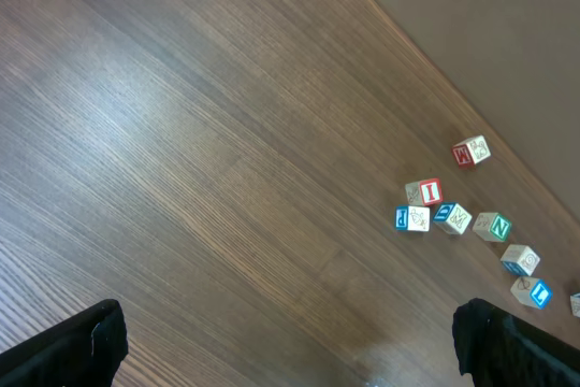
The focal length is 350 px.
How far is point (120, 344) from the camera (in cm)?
9.4
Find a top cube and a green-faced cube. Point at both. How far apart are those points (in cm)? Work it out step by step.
Top cube: pixel (470, 151), depth: about 45.9 cm
Green-faced cube: pixel (492, 226), depth: about 46.1 cm
Gap across the image: about 10.4 cm
Depth gap = 46.1 - 45.9 = 0.2 cm
Total distance = sqrt(gap across the image^2 + depth gap^2) = sqrt(10.4^2 + 0.2^2) = 10.4 cm
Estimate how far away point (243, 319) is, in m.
0.394
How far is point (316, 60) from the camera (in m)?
0.444
